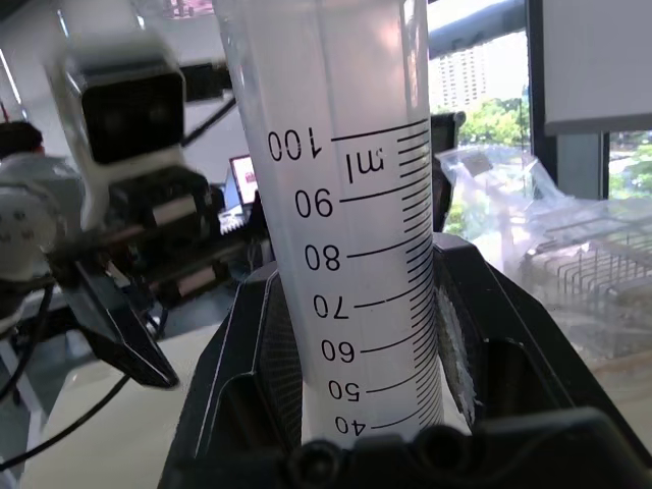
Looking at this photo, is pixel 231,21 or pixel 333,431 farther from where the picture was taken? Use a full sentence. Of pixel 231,21 and pixel 333,431, the camera is farther from pixel 333,431.
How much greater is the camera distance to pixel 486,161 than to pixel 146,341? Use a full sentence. From the camera, pixel 486,161 is more distant than pixel 146,341 by 40.6 cm.
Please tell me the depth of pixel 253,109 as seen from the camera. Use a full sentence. From where the picture was taken, pixel 253,109 is about 6.7 cm away.
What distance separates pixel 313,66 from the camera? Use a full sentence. The distance from the camera to pixel 313,66 is 6.1 cm.
